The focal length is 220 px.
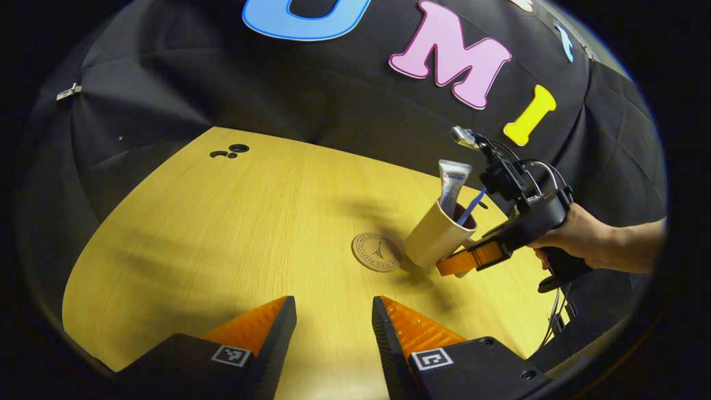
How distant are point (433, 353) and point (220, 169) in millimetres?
482

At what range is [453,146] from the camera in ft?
2.290

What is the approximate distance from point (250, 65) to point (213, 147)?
263 millimetres

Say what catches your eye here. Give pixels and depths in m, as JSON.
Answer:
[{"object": "cup", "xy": [434, 238], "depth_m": 0.293}]

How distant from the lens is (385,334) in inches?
3.71

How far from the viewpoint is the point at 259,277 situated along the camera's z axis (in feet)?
0.807

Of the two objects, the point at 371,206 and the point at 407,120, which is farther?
the point at 407,120

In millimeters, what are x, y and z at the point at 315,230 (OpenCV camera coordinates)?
(-66, 57, 360)

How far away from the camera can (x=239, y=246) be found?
0.274 m

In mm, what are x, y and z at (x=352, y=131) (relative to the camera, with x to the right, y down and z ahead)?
(-6, -235, 637)

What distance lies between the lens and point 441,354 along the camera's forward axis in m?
0.064

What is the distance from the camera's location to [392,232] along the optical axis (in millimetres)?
427

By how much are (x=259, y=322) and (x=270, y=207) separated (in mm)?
294

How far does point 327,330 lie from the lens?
0.217 metres

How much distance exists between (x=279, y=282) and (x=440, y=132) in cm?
66.3

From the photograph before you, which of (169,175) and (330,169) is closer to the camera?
(169,175)

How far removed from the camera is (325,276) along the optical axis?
0.287 metres

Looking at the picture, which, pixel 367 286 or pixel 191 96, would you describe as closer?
pixel 367 286
